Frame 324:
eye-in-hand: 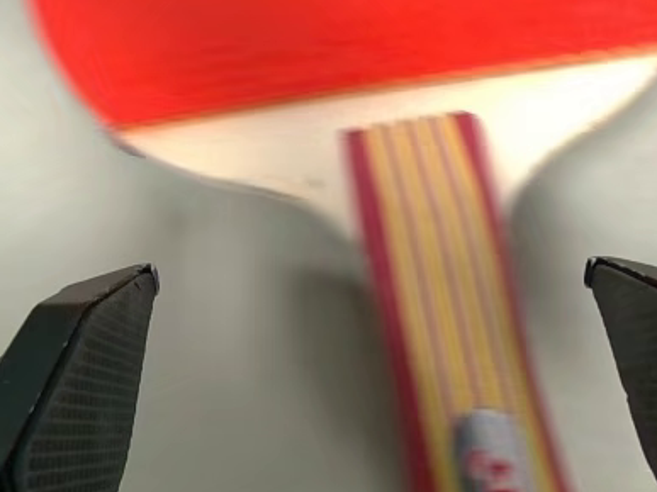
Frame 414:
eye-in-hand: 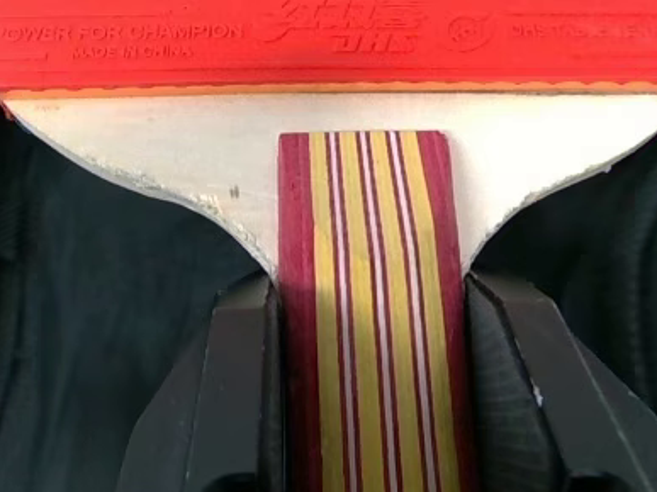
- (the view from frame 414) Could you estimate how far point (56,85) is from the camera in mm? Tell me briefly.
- 102 mm or so.
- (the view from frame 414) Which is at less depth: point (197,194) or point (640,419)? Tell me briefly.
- Point (640,419) is closer to the camera.
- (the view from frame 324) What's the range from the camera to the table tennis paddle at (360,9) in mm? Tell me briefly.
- Depth: 133 mm.
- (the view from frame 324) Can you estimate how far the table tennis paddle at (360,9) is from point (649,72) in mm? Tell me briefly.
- Around 58 mm, point to point.
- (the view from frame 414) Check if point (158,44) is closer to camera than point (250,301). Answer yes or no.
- no
